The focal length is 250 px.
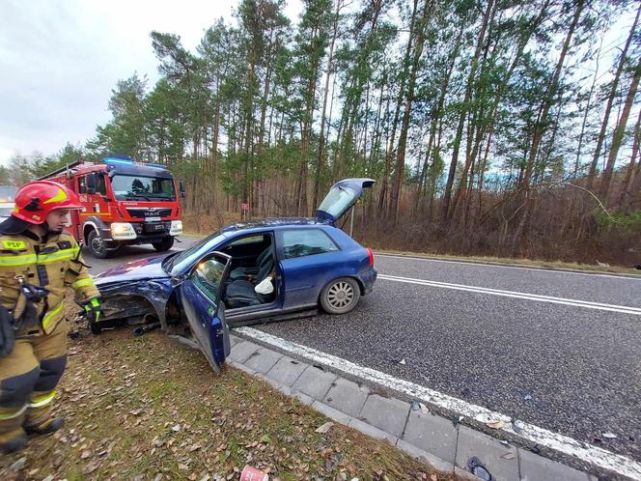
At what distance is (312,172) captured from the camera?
602 inches

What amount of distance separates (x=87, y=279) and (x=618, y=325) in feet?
20.4

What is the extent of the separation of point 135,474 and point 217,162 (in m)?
21.1

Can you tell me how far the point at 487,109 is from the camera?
10109mm

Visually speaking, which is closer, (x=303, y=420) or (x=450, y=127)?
(x=303, y=420)

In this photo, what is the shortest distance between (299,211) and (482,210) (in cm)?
1018

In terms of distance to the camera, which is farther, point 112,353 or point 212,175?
point 212,175

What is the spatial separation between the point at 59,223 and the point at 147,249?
7365 millimetres

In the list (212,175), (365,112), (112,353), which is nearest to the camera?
(112,353)

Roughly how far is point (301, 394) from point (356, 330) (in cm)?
122

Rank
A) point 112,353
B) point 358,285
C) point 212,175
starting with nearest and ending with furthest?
point 112,353
point 358,285
point 212,175

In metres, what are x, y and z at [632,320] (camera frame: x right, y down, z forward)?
(4.41, 1.12, 3.46)

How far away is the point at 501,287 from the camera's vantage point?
4.79m

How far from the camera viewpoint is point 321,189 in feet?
49.4

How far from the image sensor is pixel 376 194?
15312 millimetres

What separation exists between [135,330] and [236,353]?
4.48ft

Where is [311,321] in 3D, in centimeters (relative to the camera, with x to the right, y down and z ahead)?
(-13, 111, 338)

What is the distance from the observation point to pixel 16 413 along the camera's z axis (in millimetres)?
1670

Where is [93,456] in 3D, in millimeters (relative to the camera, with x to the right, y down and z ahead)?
(-1518, 1441, 1637)

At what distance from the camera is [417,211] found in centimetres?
1379

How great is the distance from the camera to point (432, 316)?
11.5ft

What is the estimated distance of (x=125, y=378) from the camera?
231cm

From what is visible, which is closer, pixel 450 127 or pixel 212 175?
pixel 450 127
